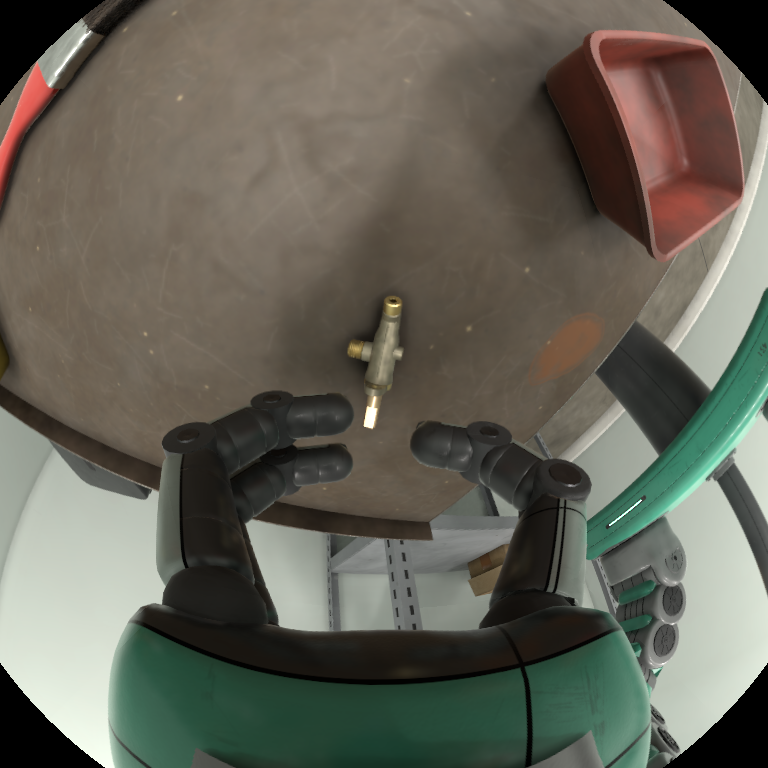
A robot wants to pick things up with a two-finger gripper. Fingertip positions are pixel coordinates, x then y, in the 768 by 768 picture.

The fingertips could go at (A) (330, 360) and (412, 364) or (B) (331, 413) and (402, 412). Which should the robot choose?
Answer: A

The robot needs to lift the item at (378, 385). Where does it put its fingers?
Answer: [[342, 385], [436, 319]]

